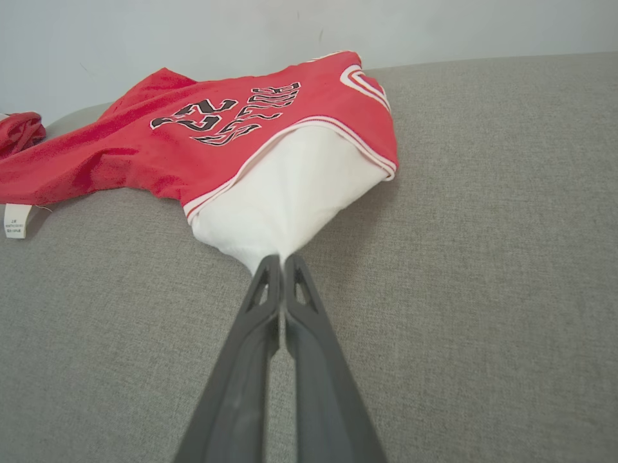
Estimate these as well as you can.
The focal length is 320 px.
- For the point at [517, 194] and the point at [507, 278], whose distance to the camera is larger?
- the point at [517, 194]
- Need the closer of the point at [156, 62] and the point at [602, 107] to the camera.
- the point at [602, 107]
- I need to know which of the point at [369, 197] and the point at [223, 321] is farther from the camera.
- the point at [369, 197]
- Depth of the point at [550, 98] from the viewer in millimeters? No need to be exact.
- 252 millimeters
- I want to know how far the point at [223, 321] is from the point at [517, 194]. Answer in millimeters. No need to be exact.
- 185 millimeters
